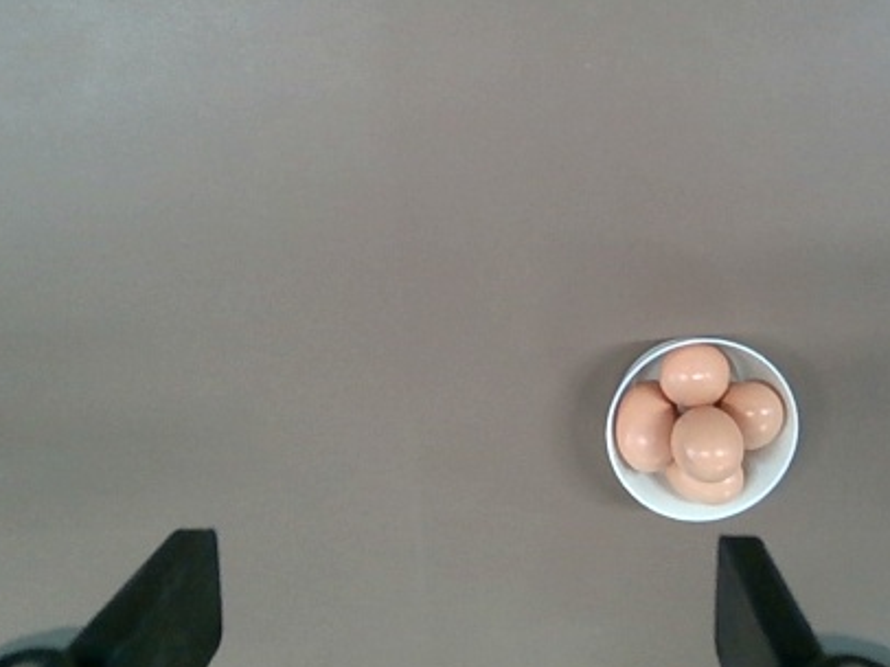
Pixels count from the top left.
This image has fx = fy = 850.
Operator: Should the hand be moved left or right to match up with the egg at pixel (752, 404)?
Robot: Right
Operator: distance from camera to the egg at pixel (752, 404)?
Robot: Roughly 0.514 m
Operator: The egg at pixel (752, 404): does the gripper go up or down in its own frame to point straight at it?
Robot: Down
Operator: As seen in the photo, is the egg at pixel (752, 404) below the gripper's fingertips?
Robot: No
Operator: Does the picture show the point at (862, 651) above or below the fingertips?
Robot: Below
